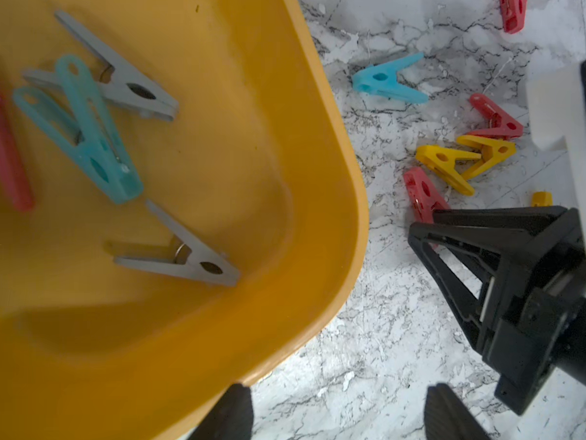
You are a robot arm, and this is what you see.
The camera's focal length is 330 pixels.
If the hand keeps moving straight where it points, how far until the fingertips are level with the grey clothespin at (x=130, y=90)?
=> 3 inches
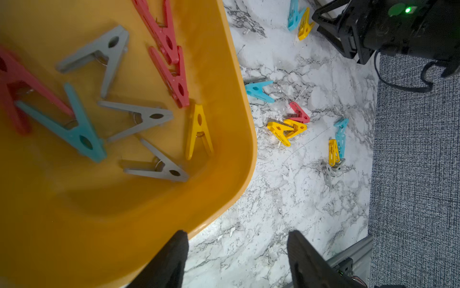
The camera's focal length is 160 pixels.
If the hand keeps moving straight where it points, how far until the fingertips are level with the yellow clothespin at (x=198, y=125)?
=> 4 inches
